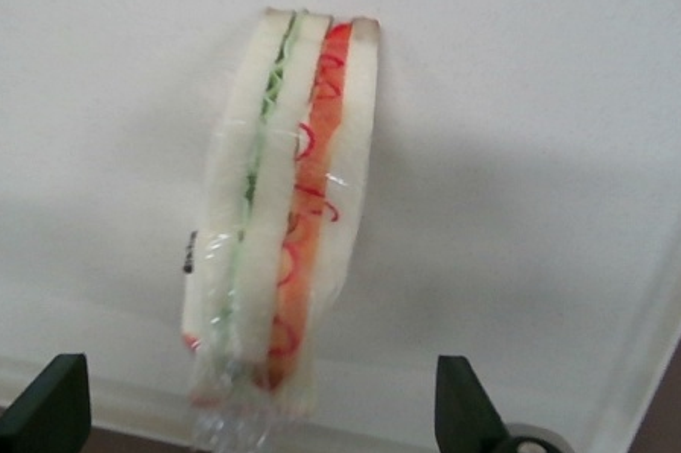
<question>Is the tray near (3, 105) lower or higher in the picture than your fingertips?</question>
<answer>higher</answer>
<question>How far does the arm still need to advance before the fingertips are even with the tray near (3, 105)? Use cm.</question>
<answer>9.9</answer>
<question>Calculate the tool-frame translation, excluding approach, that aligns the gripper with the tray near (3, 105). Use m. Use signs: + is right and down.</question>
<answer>[-0.118, -0.067]</answer>
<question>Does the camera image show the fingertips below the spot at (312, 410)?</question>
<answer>no</answer>
